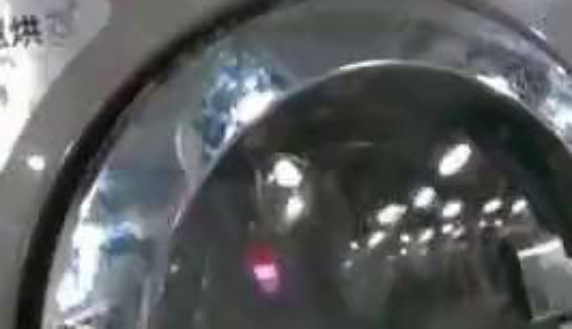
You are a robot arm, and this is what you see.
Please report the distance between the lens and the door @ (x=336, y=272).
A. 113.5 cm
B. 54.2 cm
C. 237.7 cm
B

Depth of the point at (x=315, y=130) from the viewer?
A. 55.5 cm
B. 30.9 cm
A

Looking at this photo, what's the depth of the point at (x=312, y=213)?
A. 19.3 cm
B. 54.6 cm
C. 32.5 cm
B

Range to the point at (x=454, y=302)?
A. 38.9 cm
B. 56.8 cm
B

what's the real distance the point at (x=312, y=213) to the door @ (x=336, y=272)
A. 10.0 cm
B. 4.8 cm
B

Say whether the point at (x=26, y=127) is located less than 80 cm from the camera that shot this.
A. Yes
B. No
A

